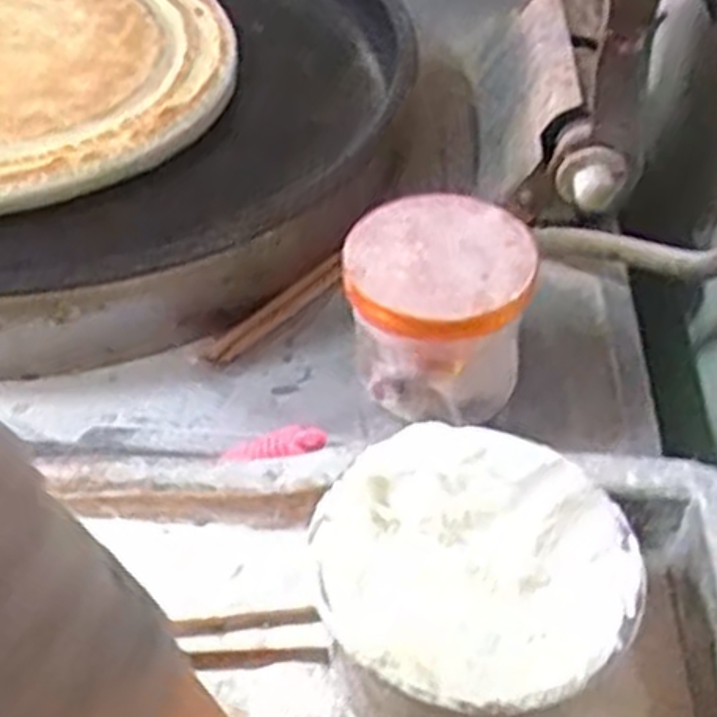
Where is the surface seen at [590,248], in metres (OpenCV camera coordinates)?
(0.139, -0.065, 0.648)

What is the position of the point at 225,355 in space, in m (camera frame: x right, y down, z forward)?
(-0.077, -0.002, 0.625)

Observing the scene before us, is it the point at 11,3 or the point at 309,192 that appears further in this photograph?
the point at 11,3

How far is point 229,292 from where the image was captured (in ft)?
2.063

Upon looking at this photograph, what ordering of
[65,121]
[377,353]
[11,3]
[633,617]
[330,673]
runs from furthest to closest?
[11,3], [65,121], [377,353], [330,673], [633,617]

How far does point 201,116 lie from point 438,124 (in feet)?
0.651

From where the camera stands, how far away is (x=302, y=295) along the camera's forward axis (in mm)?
640

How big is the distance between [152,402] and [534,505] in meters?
0.235

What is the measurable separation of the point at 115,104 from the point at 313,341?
23.8 centimetres

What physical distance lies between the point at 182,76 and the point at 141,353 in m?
0.229

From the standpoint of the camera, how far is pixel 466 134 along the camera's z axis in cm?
80.4

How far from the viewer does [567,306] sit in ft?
2.199

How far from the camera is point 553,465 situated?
1.503ft

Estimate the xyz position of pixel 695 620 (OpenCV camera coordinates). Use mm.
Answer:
(154, 119, 487)

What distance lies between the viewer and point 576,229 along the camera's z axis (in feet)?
2.153

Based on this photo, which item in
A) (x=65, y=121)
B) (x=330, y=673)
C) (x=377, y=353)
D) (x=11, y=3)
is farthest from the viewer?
(x=11, y=3)

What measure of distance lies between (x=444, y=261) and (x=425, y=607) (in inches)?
7.04

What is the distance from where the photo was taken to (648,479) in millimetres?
502

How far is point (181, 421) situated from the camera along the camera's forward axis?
579 millimetres

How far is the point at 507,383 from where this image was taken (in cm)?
58.4

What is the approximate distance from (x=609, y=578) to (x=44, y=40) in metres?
0.577

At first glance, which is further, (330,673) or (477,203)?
(477,203)

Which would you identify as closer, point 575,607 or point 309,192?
point 575,607
